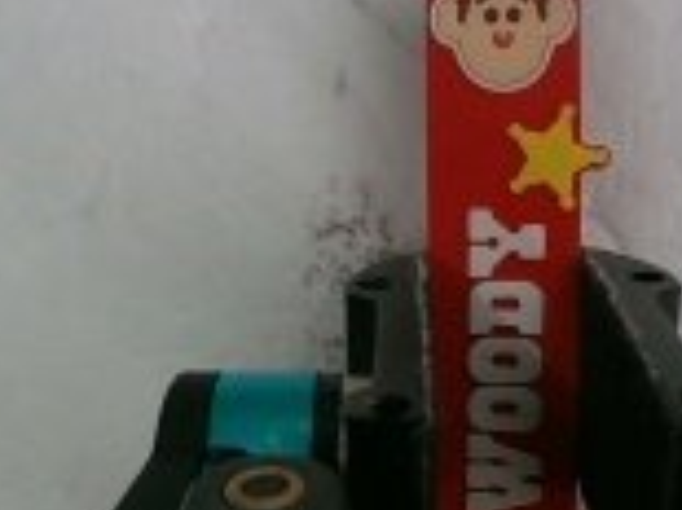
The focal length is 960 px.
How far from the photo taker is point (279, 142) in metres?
0.120

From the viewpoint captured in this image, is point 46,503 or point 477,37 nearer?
point 477,37

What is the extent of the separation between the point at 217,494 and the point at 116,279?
0.187ft

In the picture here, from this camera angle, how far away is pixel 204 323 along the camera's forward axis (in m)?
0.118

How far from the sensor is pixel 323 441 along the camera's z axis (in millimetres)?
81

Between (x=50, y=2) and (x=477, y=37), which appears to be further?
(x=50, y=2)

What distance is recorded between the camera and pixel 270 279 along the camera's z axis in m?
0.118

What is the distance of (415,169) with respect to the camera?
0.117 meters

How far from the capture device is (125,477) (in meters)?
0.117

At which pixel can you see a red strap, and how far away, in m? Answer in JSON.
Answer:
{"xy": [508, 103], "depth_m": 0.092}

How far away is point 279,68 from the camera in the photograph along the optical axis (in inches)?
4.76

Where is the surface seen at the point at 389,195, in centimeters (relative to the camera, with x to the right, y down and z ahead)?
(0.6, -0.7, 11.7)

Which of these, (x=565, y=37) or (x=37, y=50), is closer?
(x=565, y=37)

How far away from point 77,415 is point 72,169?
31 millimetres

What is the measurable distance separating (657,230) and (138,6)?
0.231ft

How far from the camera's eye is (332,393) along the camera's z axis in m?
0.083

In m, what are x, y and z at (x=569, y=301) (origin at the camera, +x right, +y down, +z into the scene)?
(0.022, 0.004, 0.090)
